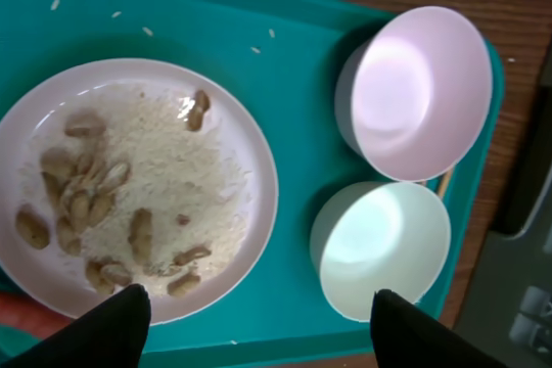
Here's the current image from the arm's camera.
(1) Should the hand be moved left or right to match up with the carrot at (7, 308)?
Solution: Left.
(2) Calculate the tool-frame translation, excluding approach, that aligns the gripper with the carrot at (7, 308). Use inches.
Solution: 6.2 inches to the left and 3.5 inches down.
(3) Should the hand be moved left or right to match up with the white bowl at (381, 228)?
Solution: Right.
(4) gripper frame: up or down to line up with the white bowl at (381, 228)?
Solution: Down.
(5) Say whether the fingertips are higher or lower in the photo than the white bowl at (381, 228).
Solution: Lower.
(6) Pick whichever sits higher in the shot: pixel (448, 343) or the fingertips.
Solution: The fingertips.
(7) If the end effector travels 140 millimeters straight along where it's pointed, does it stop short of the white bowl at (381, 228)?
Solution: Yes.
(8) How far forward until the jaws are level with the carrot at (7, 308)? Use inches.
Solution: 3.1 inches.
